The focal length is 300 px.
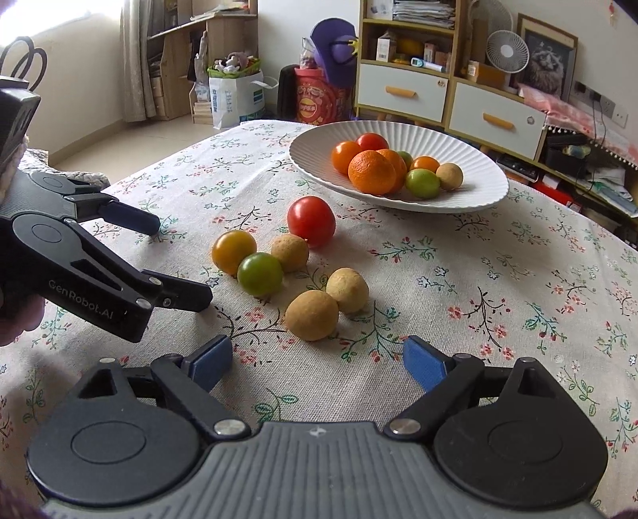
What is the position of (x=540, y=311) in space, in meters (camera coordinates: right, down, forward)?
(0.160, 0.029, 0.166)

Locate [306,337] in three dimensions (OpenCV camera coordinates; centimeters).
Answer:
(-0.5, 3.4, 14.9)

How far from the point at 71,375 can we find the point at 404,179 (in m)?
0.286

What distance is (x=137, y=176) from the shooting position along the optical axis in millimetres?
319

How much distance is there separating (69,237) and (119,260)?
1.19 inches

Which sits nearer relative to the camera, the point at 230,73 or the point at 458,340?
the point at 458,340

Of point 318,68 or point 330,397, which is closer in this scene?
point 330,397

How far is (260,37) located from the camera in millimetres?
1306

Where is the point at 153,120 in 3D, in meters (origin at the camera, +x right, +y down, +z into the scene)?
(-1.222, -1.133, 1.780)

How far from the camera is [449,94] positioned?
2.806 feet

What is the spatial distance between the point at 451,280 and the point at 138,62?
2281 mm

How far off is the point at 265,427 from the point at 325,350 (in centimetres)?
9.6

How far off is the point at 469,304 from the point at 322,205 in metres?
0.118

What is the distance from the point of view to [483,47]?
74.7cm

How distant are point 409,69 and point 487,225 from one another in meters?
0.960

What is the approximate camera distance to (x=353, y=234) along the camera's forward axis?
220 mm

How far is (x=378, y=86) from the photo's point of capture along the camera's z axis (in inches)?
38.34

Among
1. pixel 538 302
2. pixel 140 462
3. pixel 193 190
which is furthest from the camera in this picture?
pixel 193 190

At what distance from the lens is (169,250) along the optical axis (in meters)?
0.209

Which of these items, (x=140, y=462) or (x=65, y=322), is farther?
(x=65, y=322)

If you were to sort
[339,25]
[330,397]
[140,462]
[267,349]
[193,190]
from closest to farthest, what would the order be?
[140,462] → [330,397] → [267,349] → [193,190] → [339,25]

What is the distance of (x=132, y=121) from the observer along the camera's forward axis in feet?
5.768

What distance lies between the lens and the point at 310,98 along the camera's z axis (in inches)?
46.85
